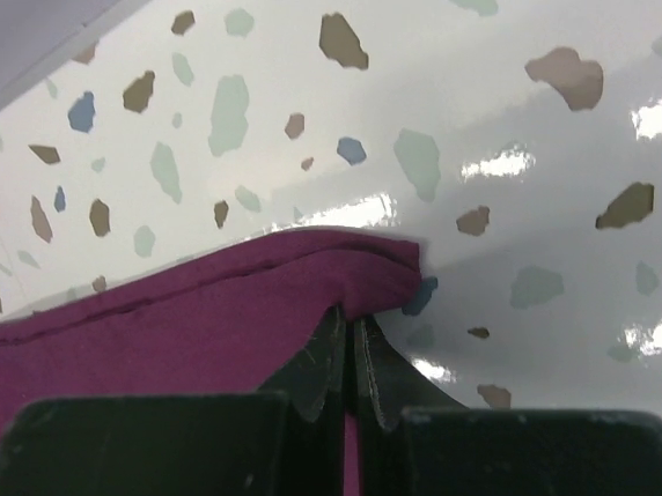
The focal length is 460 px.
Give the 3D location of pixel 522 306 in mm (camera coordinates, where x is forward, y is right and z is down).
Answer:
(127, 55, 17)

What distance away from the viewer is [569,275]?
0.393 feet

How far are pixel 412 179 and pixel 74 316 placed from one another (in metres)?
0.168

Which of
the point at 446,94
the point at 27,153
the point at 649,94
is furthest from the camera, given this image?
the point at 27,153

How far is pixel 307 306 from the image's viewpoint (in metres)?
0.153

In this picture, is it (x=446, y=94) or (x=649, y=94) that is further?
(x=446, y=94)

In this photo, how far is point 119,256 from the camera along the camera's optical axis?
19.4cm

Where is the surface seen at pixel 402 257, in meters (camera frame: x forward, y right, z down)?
(0.138, 0.022, 0.003)

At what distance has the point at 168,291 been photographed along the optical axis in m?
0.182

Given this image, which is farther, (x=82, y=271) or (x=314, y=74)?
(x=82, y=271)

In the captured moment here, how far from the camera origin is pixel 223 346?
174 mm

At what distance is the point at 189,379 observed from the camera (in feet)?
0.615

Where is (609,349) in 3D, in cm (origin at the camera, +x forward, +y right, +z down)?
(12.0, 7.6, 2.8)

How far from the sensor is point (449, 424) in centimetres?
3.2

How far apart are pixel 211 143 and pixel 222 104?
0.047 feet

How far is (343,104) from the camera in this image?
0.137 metres

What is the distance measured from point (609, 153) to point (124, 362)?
7.81 inches

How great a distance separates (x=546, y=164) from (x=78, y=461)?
0.118 meters

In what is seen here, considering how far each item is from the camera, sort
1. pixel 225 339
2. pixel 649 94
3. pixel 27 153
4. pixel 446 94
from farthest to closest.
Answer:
pixel 27 153 > pixel 225 339 > pixel 446 94 > pixel 649 94

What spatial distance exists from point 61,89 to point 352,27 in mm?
126

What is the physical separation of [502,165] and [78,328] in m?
0.192

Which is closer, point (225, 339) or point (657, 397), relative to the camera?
point (657, 397)

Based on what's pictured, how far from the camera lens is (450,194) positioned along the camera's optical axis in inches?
5.09
